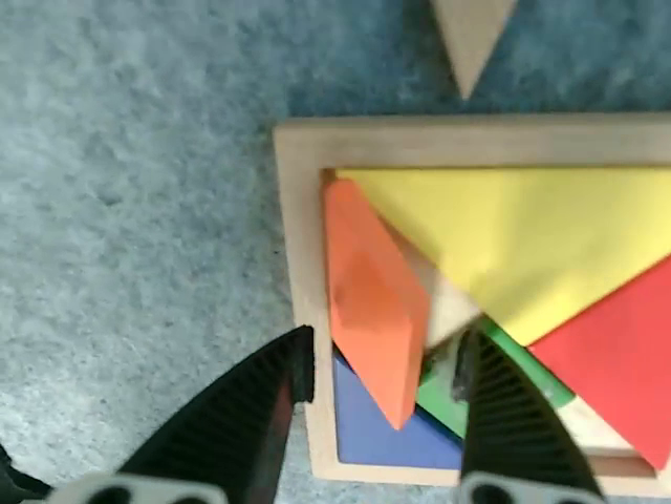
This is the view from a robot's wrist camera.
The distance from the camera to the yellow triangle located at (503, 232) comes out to 11 centimetres.
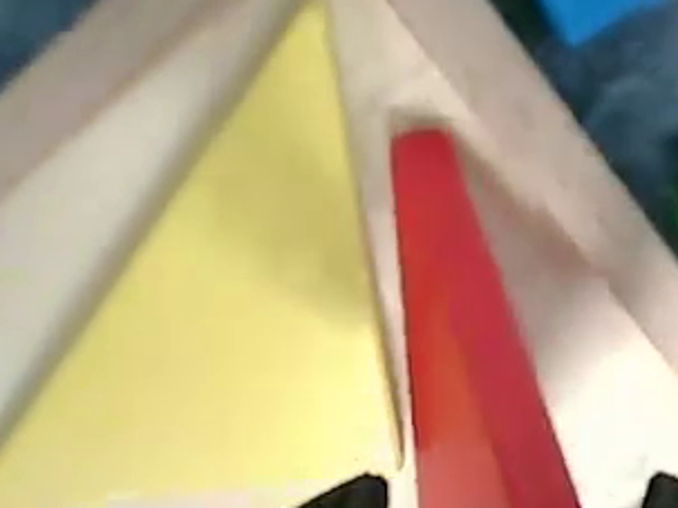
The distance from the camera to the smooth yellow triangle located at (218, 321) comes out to 14 centimetres.
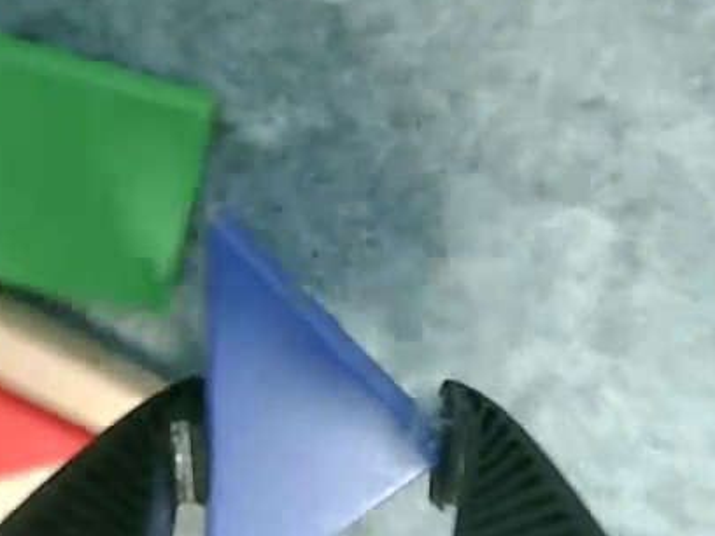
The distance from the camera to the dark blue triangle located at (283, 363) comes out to 11 centimetres.
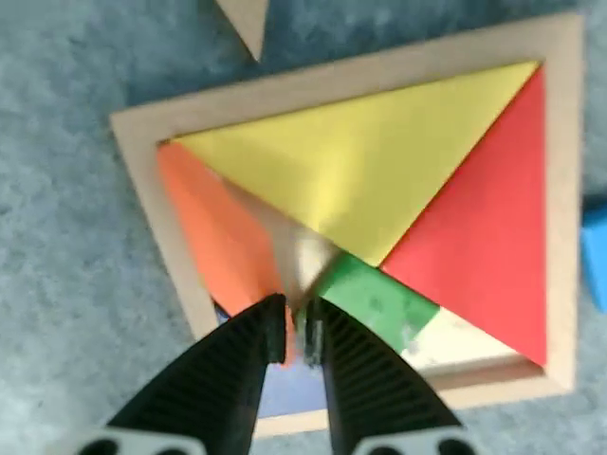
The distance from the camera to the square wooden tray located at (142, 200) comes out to 12 centimetres.
